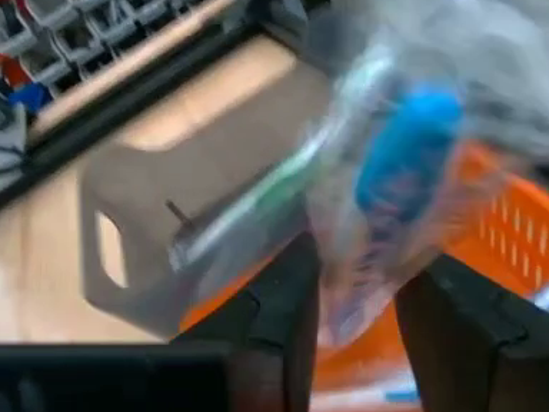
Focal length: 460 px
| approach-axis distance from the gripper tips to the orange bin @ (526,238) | 72 mm |
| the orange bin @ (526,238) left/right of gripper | right |
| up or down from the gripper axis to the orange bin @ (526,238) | down |
